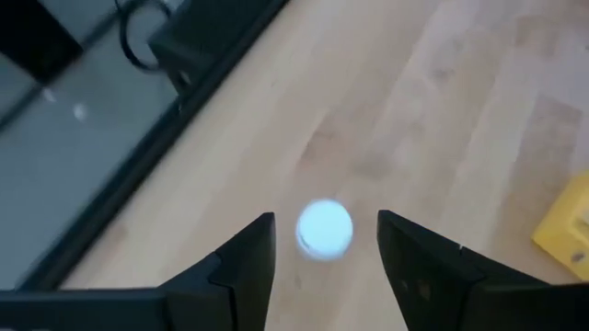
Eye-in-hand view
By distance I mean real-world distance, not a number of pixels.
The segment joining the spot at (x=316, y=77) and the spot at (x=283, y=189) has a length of 5.1 inches.
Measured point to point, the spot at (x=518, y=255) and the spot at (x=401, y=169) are 5.0 inches apart.
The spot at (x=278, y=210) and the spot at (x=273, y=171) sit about 1.5 inches from each other.
